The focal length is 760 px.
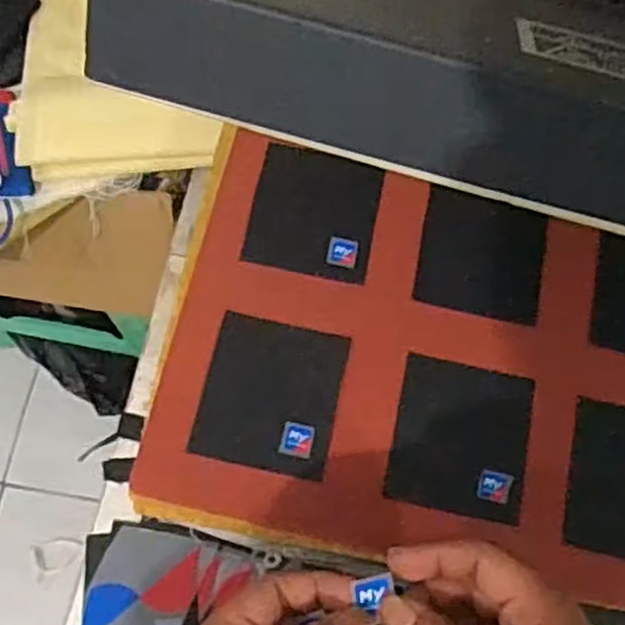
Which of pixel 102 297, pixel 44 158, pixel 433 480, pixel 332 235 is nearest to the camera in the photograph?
pixel 433 480

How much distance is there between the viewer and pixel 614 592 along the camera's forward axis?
0.477 m

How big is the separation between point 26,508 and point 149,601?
69.6 cm

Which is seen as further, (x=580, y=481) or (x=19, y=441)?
(x=19, y=441)

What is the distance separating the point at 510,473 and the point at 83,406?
2.957 ft

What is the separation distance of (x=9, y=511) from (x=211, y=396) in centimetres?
84.6

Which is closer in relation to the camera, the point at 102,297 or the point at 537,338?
the point at 537,338

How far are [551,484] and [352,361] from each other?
0.153 meters

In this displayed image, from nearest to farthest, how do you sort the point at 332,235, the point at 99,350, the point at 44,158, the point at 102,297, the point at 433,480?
1. the point at 433,480
2. the point at 332,235
3. the point at 44,158
4. the point at 102,297
5. the point at 99,350

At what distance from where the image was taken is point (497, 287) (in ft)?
1.735

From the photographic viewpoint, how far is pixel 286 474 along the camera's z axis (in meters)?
0.490

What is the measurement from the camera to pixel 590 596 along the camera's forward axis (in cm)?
47.3

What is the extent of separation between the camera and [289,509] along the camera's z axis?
486 mm

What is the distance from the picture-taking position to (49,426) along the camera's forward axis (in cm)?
123.9

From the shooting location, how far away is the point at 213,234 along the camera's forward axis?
21.28 inches

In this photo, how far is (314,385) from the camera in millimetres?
510

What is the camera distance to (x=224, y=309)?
524 mm

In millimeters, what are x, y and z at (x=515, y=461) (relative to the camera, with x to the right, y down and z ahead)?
(134, 98, 496)

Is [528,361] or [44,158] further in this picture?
[44,158]

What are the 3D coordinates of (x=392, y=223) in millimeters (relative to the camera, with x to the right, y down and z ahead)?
(57, -63, 538)

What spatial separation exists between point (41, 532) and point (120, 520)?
0.664 m

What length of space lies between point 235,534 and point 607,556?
0.239 metres

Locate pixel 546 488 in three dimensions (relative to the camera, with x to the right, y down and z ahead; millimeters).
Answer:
(153, 115, 492)
